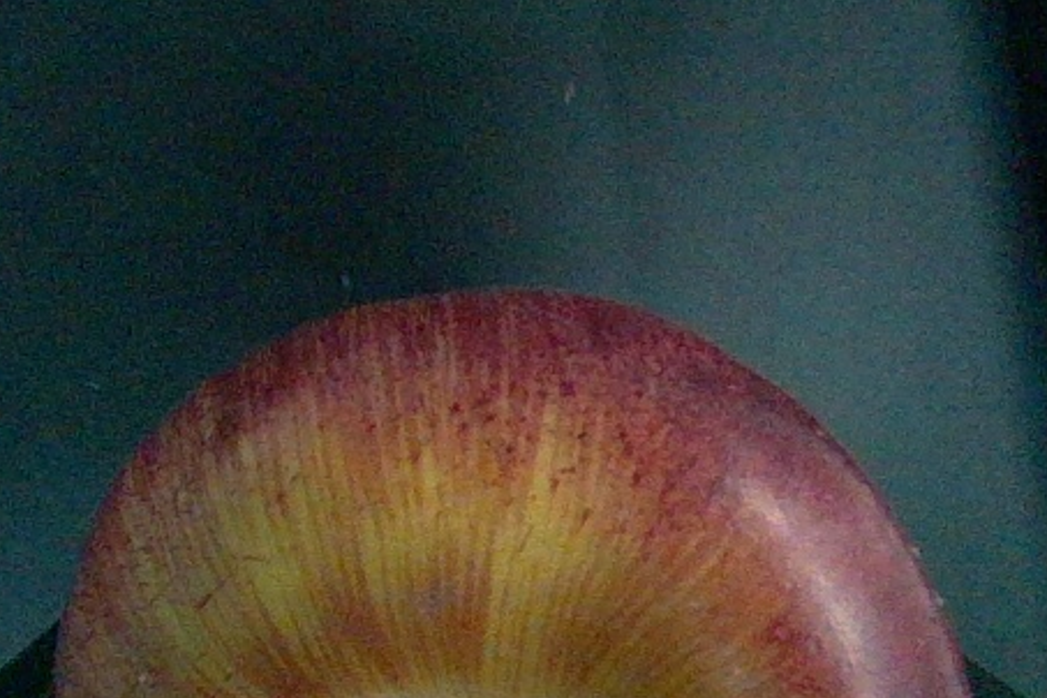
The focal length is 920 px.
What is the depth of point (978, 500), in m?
0.25
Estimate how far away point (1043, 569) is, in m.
0.24
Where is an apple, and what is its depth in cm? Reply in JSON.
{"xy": [514, 639], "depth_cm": 6.1}
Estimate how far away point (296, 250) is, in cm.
26.6
